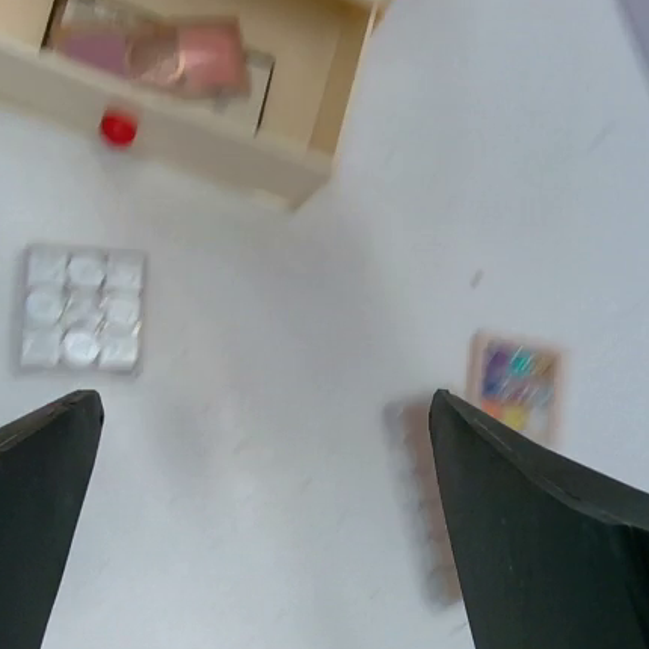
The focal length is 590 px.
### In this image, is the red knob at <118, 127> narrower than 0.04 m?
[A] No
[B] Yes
[B] Yes

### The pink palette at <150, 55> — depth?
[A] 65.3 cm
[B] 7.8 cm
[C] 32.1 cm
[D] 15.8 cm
[C] 32.1 cm

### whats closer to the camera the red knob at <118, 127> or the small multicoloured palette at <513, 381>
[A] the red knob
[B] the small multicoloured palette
[A] the red knob

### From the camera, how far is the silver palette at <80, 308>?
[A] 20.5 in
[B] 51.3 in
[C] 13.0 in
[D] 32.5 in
[C] 13.0 in

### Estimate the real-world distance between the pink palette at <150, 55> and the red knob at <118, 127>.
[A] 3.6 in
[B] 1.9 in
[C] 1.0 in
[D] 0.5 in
[B] 1.9 in

